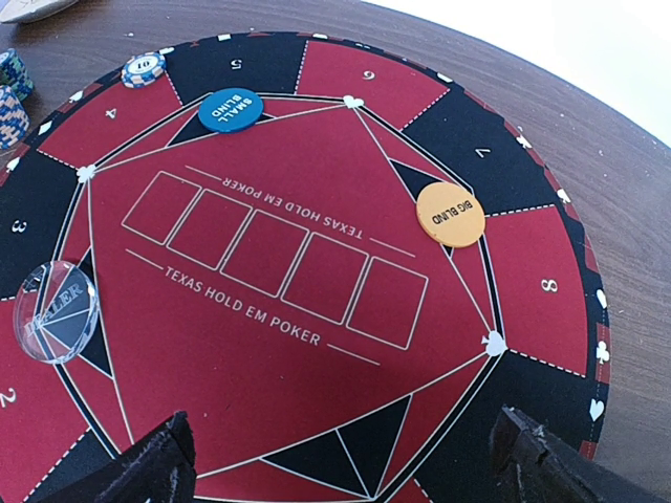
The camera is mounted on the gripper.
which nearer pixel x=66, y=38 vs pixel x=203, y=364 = pixel x=203, y=364
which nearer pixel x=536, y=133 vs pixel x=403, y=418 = pixel x=403, y=418
